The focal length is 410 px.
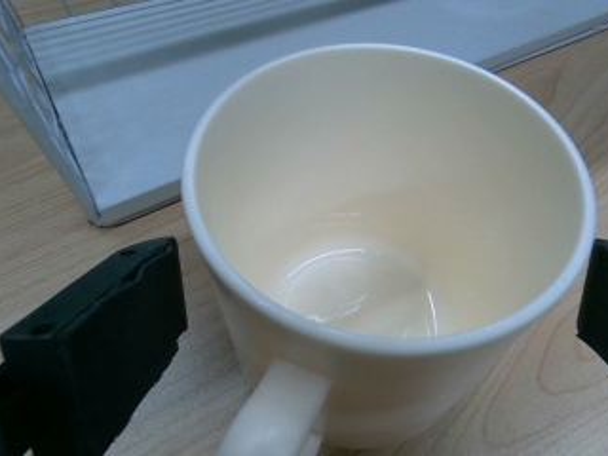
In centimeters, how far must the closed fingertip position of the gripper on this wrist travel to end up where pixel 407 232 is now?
4.7

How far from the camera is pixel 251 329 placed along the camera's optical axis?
75mm

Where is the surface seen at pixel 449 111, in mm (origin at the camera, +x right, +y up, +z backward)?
(43, 34, -118)

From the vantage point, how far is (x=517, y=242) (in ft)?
0.355

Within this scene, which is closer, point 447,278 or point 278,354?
point 278,354

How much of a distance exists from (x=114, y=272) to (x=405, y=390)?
0.188 ft

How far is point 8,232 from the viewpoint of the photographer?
7.24 inches

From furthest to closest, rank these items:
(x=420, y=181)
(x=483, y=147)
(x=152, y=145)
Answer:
1. (x=152, y=145)
2. (x=420, y=181)
3. (x=483, y=147)

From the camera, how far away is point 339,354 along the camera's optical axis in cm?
6.3

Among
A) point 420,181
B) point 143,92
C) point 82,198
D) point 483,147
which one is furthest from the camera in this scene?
point 143,92

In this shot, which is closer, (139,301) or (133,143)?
(139,301)

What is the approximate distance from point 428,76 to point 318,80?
31 millimetres

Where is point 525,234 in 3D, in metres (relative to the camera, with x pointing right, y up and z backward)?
(0.059, -0.002, -0.106)

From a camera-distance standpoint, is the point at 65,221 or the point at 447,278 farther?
the point at 65,221

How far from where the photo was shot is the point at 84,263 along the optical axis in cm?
17.5

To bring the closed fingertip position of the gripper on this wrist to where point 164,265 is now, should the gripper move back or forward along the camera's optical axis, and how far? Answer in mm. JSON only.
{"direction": "back", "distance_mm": 28}

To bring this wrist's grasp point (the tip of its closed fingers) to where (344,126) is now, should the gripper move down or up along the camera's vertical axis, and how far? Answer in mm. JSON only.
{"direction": "up", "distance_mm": 39}

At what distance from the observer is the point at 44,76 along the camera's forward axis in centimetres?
22.2

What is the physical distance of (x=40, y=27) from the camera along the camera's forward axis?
24.9cm

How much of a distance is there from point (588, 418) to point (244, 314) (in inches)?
5.40

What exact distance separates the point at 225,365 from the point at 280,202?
62 mm

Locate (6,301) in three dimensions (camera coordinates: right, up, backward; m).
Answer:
(-0.113, -0.028, -0.166)

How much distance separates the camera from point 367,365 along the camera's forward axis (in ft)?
0.213

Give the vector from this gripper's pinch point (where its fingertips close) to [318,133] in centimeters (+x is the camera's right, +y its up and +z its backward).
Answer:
(-1.5, 3.7, -1.5)

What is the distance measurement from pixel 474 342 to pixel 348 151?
0.087m

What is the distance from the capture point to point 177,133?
0.650 feet

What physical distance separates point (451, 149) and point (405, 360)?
8.2cm
